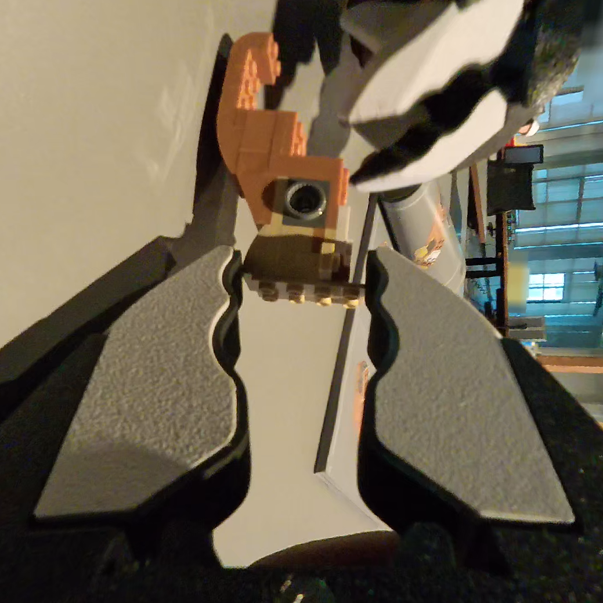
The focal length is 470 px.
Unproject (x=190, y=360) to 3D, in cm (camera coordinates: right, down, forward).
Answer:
(-2.1, 1.0, 8.7)

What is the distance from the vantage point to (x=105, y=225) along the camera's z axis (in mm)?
115

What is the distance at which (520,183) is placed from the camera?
3355 millimetres

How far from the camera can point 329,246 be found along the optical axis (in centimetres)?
12.9

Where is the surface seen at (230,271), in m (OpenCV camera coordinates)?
(-0.017, -0.008, 0.114)

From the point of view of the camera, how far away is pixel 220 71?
0.161 m

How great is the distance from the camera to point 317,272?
0.128 meters

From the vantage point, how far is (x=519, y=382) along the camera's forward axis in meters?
0.084

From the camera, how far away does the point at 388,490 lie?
0.239 feet

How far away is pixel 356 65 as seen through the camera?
29.0 centimetres

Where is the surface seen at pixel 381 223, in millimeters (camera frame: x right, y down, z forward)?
(57, -57, 327)

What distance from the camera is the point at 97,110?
0.113 meters
